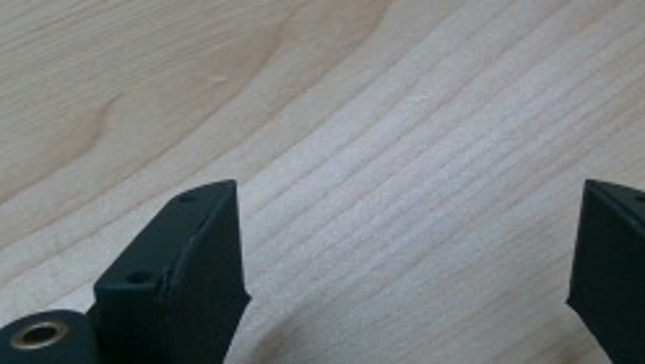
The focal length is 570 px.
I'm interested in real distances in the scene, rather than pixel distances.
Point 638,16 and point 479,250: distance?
8.7 cm
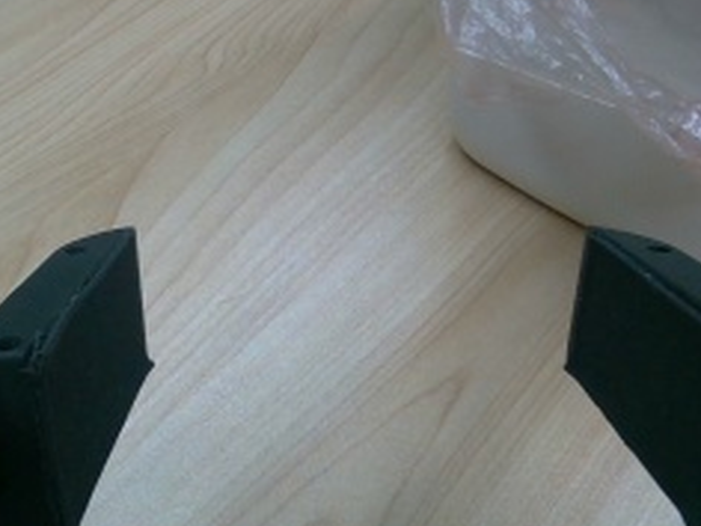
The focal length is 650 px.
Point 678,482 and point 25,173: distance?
21.2 cm
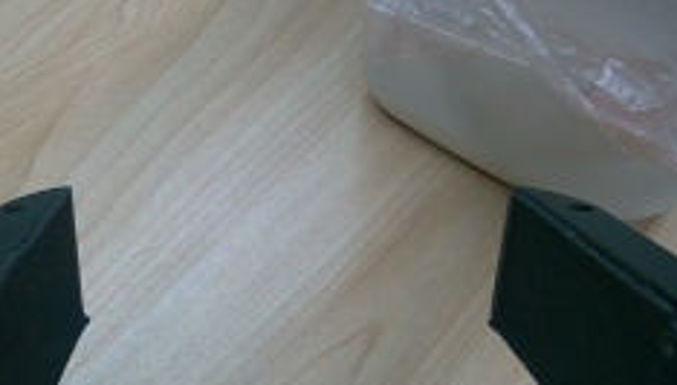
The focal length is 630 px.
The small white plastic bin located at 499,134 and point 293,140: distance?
6.2 cm
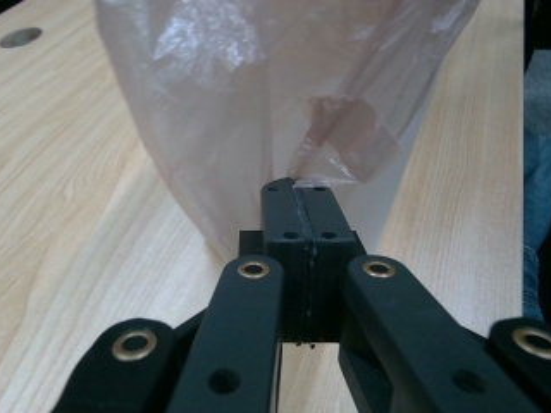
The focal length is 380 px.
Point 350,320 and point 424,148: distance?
20.6 cm
